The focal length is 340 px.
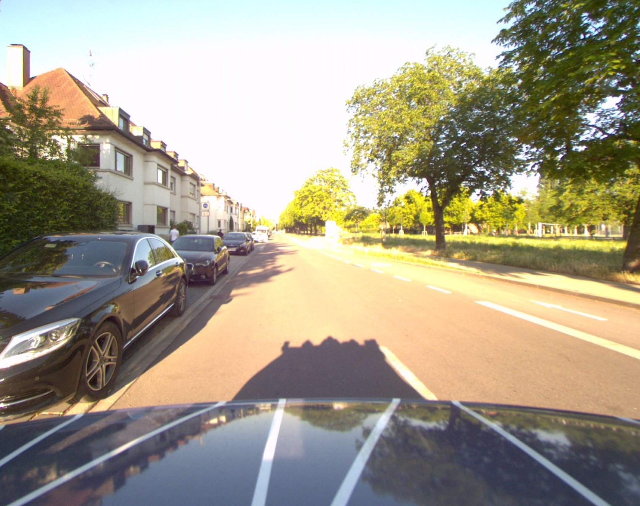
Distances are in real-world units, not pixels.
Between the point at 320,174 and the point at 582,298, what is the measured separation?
51474 millimetres

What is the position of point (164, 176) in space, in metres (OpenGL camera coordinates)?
(-12.29, 6.01, -24.90)

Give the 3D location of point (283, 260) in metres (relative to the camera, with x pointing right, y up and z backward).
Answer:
(-2.08, -0.40, -18.27)

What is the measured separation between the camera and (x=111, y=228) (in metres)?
11.1

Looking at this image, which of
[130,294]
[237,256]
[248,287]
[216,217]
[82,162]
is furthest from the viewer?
[216,217]

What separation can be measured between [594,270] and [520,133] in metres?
4.87

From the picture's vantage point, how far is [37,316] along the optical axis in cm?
267

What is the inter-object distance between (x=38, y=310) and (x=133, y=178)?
20.2 metres

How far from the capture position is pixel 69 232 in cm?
863

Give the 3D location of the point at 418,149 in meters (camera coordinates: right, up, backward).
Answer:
(4.43, 4.77, -15.86)

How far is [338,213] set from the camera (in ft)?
162

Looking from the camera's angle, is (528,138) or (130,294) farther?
(528,138)

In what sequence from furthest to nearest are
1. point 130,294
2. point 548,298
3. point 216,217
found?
1. point 216,217
2. point 548,298
3. point 130,294

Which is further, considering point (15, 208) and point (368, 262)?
point (368, 262)

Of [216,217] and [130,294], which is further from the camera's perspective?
[216,217]

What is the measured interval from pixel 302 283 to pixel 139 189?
16256 mm

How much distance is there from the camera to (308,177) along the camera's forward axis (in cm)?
5709

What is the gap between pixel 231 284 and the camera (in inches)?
414

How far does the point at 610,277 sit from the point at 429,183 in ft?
36.1

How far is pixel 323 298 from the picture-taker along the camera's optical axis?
8.32 meters

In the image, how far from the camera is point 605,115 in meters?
12.2

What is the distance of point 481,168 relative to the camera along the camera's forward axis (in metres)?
17.3

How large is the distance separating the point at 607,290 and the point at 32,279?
11.3 m
